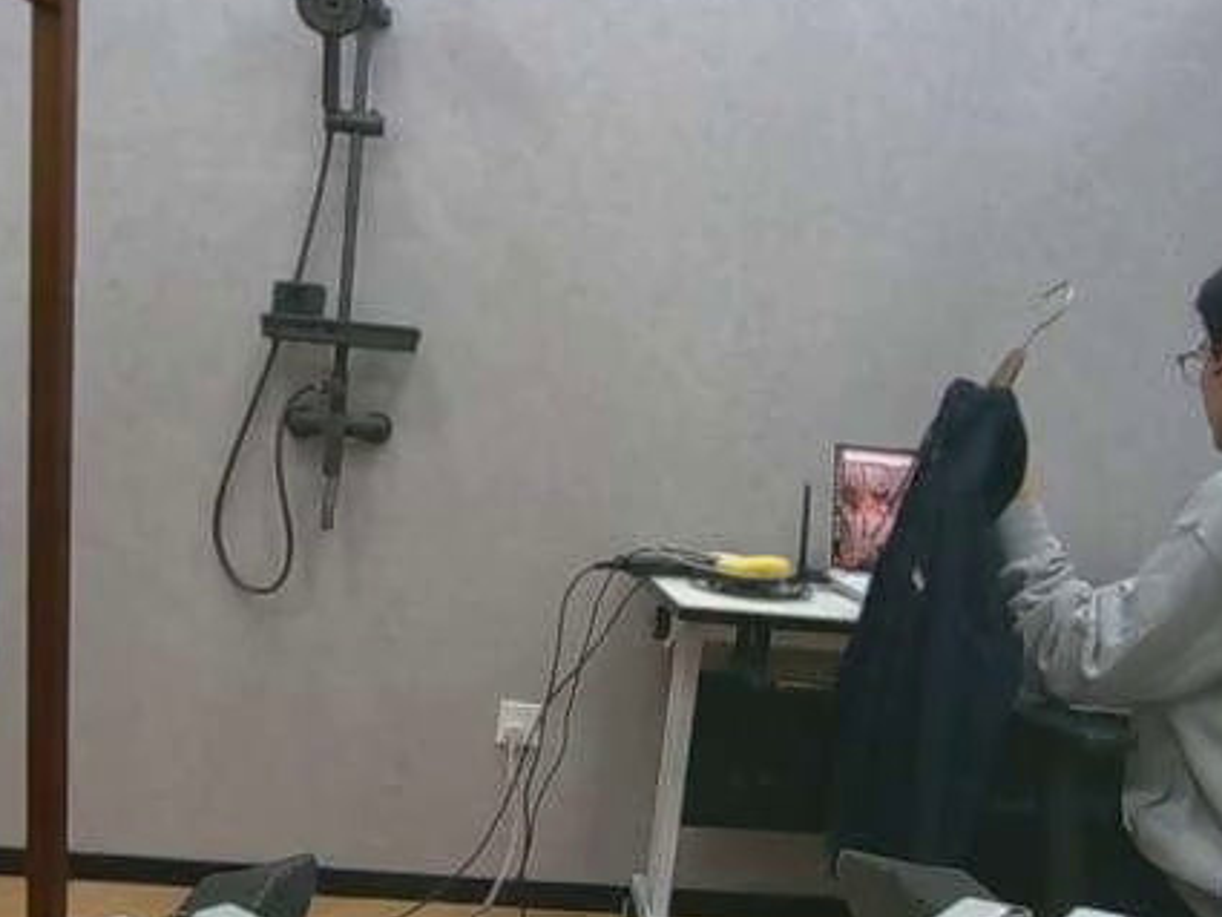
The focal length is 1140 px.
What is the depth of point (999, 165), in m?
2.132
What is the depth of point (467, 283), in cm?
210.1
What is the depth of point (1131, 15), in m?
2.096
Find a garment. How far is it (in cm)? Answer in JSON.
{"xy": [930, 674], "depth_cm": 132.6}
